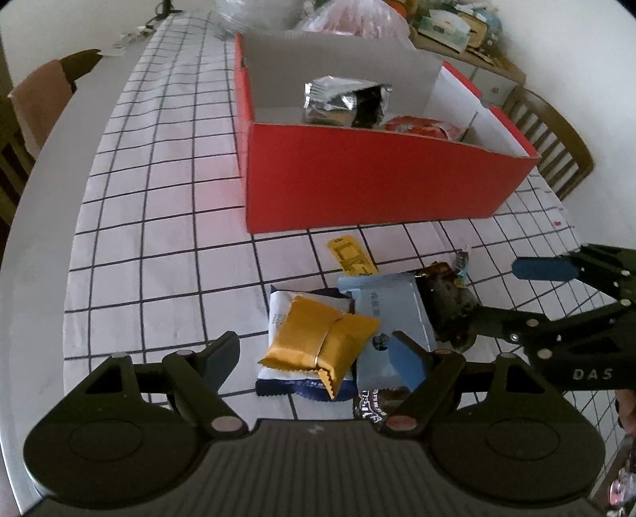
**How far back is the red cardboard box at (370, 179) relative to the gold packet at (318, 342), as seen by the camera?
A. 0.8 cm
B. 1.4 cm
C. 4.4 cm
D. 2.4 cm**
C

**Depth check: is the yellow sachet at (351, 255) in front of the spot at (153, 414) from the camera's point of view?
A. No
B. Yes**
A

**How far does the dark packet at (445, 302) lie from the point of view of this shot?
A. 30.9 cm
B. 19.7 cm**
B

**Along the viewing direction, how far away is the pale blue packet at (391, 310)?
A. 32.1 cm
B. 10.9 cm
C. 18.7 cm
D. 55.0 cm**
C

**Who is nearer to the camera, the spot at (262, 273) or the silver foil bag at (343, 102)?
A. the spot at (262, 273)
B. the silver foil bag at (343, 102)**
B

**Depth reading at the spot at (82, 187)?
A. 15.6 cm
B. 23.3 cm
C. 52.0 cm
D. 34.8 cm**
B

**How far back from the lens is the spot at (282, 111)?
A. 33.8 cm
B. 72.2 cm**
A

